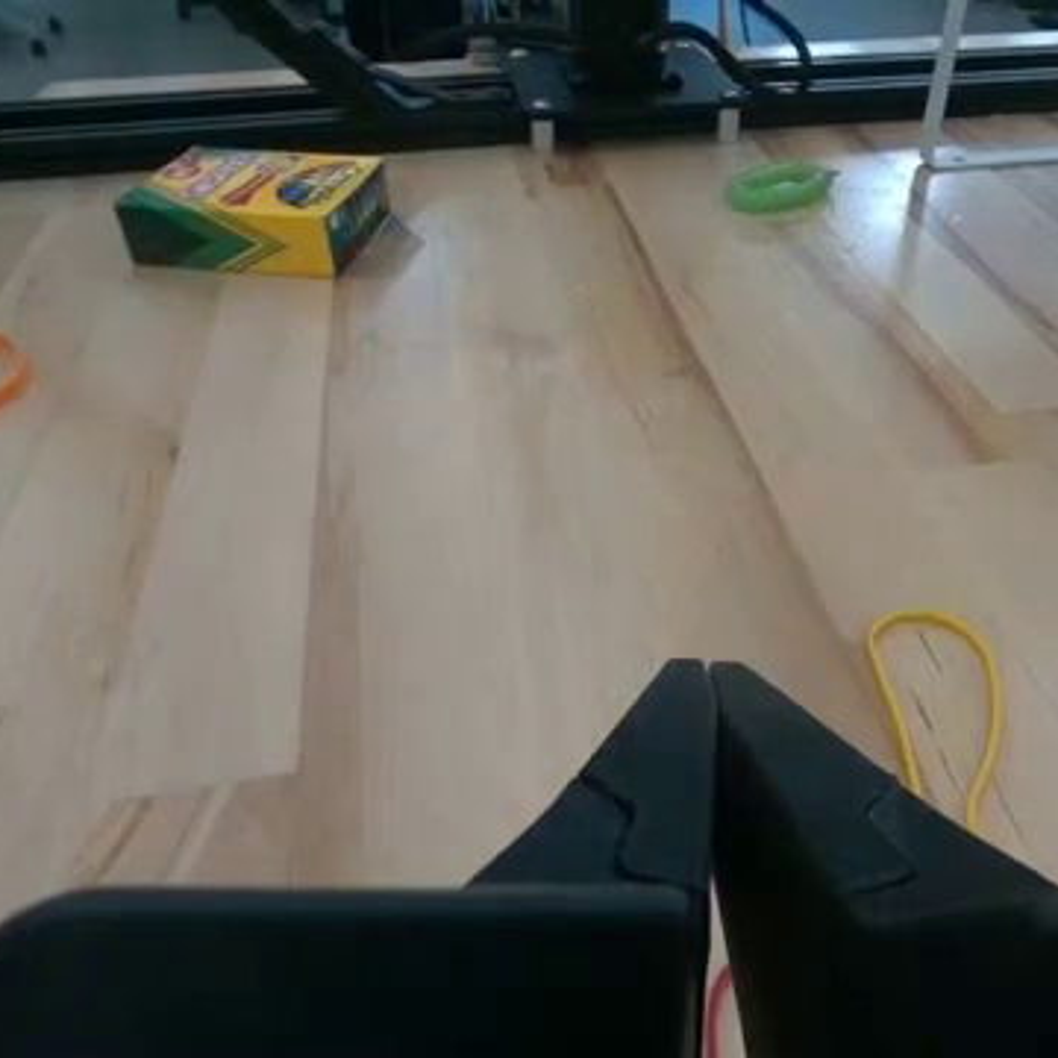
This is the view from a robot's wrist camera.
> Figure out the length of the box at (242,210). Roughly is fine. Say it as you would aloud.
One hundred eleven millimetres
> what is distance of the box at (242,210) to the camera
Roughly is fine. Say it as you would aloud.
Four hundred millimetres
